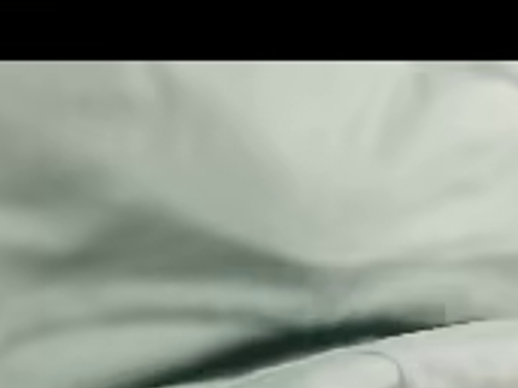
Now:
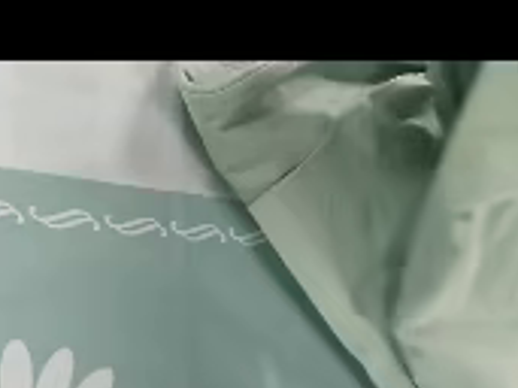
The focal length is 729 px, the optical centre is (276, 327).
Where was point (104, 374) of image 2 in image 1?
out of view
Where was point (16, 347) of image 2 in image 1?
out of view
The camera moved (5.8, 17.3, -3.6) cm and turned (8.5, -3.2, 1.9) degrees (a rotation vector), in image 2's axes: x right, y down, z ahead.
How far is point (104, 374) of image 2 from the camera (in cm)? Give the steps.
In image 1: out of view, so can't triangulate
Depth ≈ 32.8 cm
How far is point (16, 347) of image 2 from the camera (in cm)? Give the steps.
In image 1: out of view, so can't triangulate
Depth ≈ 30.4 cm
